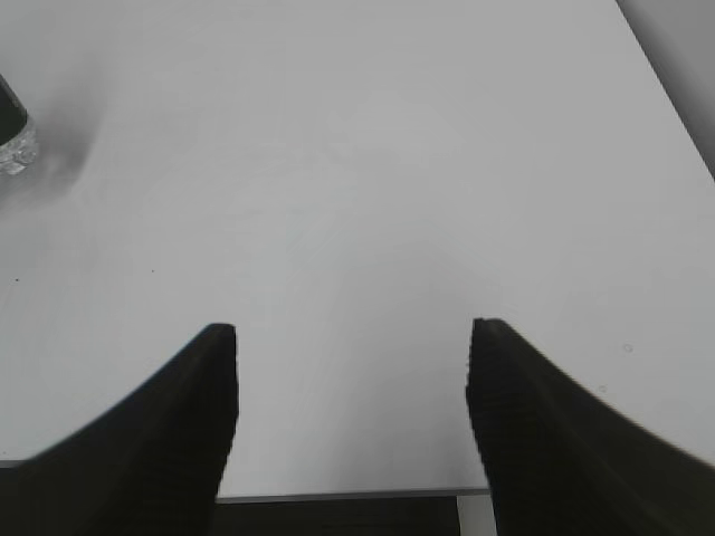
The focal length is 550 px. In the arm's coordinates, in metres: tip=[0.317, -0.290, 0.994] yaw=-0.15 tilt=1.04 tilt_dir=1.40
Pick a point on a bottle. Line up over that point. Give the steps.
Bottle: at (18, 134)
Spot straight below the gripper: (336, 527)
Error right in the picture ≈ -0.230 m
Error up in the picture ≈ 0.250 m
Picture right, in the arm's axes = (cos(yaw), sin(yaw)) = (cos(-0.15), sin(-0.15)) = (0.989, -0.149)
Picture up, in the arm's axes = (-sin(yaw), cos(yaw)) = (0.149, 0.989)
Move = error right * picture right + error up * picture up = -0.230 * (0.989, -0.149) + 0.250 * (0.149, 0.989) = (-0.190, 0.282) m
Target = tip + move = (0.317, -0.290) + (-0.190, 0.282) = (0.127, -0.008) m
Length of the move = sqrt((-0.190)^2 + 0.282^2) = 0.340 m
Lined up before the move (within 0.02 m)? 0.340 >= 0.02, so no
